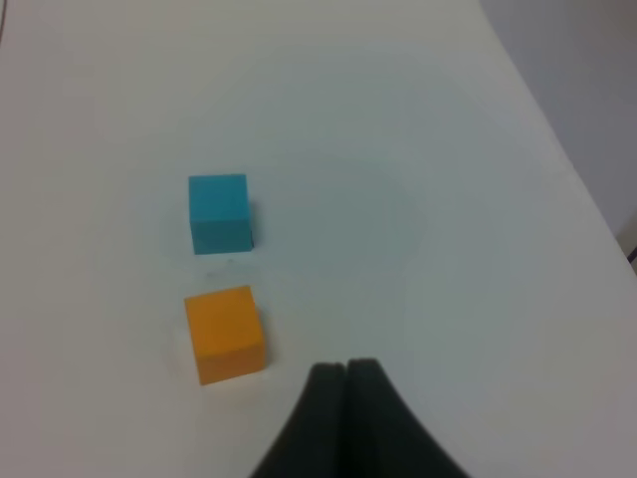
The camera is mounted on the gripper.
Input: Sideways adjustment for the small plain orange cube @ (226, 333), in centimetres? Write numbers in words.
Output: left by five centimetres
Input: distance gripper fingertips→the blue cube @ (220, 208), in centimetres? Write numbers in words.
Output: thirty-one centimetres
